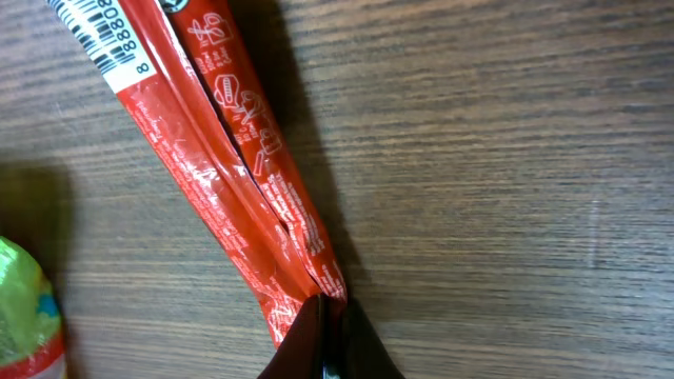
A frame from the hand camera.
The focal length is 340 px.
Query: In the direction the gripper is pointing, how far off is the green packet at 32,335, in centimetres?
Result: Around 2.0 cm to go.
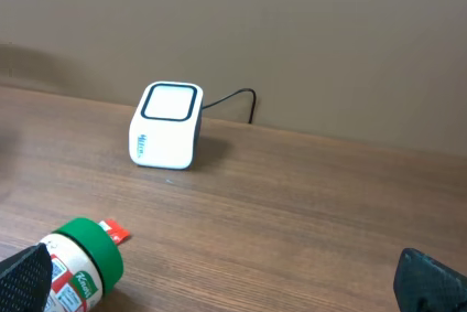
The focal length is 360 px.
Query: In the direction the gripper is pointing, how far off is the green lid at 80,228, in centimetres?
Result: Around 13.8 cm to go.
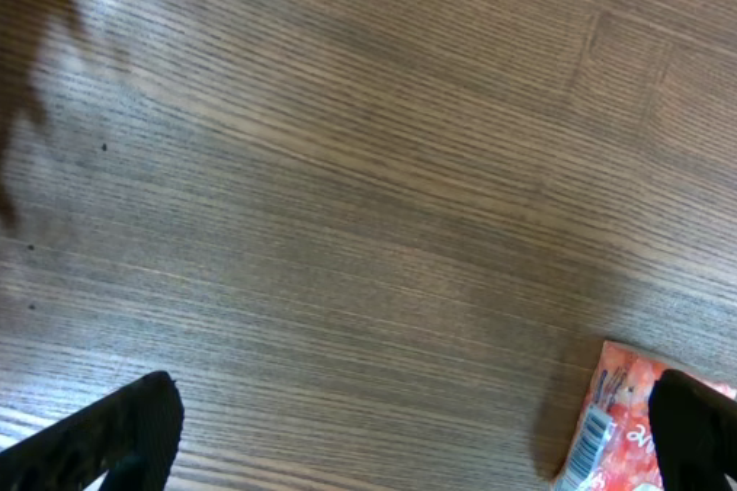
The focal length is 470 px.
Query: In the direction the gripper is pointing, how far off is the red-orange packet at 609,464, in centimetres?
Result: Around 6.1 cm to go.
